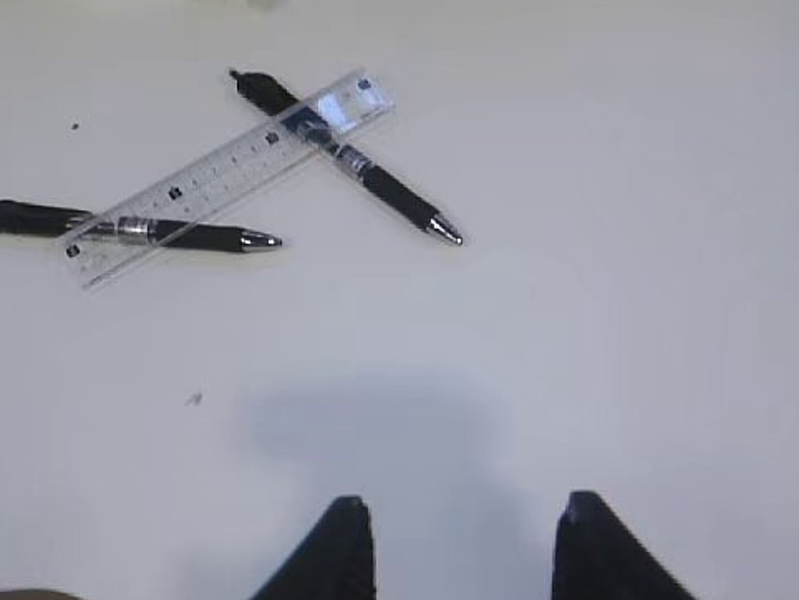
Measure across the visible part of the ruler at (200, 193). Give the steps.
True size ≈ 15.9 cm
Edge pixels: (68, 267), (383, 91)
Apparent size = sqrt((383 - 68)^2 + (267 - 91)^2) = 361 px
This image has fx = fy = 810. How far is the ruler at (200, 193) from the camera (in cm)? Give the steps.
Depth = focal length * true size / apparent size = 810 * 15.9 / 361 = 35.7 cm
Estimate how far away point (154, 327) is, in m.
0.35
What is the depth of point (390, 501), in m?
0.32
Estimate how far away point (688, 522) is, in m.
0.31
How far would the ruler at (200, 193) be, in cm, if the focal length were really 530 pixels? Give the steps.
Depth = focal length * true size / apparent size = 530 * 15.9 / 361 = 23.3 cm
